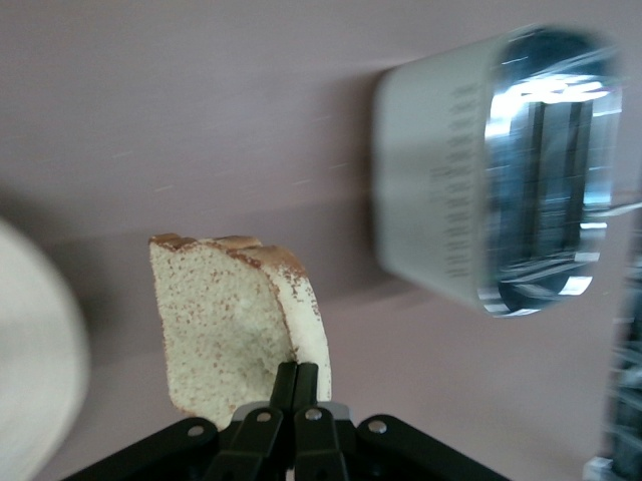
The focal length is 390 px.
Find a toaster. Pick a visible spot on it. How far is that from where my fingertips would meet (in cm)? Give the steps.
Where the fingertips would meet: pixel (297, 383), depth ≈ 16.4 cm
Toaster: pixel (502, 170), depth ≈ 30.4 cm
Ahead = object depth - fingertip depth = 30.4 - 16.4 = 14.0 cm
Right of the fingertips ≈ 15.2 cm
Down from the fingertips ≈ -11.6 cm
Distance = √(ahead² + right² + down²) = √(14.0² + 15.2² + (-11.6)²) = 23.7 cm
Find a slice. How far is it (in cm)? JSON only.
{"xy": [233, 325], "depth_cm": 17.5}
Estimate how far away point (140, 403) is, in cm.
39.1
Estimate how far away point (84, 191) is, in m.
0.331
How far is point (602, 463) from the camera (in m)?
0.908
